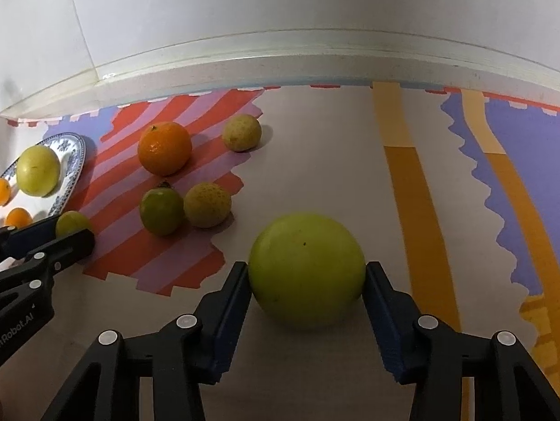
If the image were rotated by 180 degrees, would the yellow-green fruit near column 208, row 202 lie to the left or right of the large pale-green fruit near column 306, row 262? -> right
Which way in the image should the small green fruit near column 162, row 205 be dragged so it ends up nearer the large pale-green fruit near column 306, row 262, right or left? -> right
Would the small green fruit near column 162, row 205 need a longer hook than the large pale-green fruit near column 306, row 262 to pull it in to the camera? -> yes
